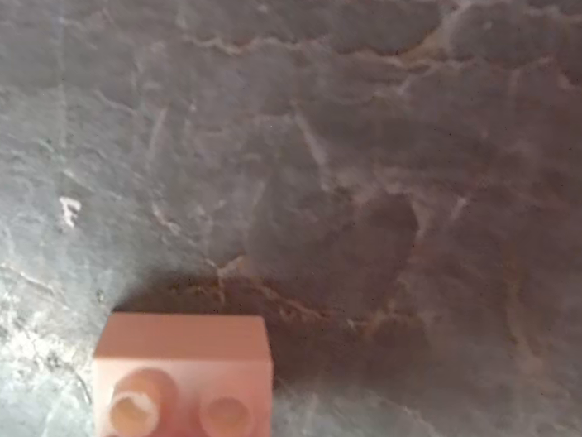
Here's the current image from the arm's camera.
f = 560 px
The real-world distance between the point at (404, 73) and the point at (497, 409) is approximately 7 cm.
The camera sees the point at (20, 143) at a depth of 10 cm.
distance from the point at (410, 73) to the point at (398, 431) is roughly 7 cm
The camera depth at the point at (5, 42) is 9 cm.
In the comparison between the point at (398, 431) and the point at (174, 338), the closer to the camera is the point at (174, 338).
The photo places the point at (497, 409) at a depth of 13 cm.
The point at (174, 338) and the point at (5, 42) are 6 cm apart.
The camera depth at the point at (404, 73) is 11 cm.
